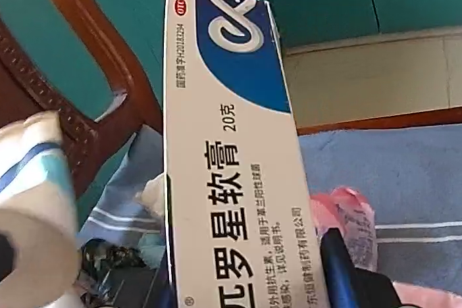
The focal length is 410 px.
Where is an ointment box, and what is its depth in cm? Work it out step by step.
Pixel: (229, 184)
Endpoints: (167, 191), (304, 168)
Apparent size = √((304 − 167)² + (191 − 168)²) = 139 px
True size ≈ 4.0 cm
Distance from the camera = focal length × true size / apparent size = 410 × 4.0 / 139 = 11.8 cm
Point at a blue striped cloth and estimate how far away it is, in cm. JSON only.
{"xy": [449, 212], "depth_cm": 26.9}
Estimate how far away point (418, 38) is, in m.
1.46
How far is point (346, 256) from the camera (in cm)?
10.2
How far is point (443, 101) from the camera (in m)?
1.12
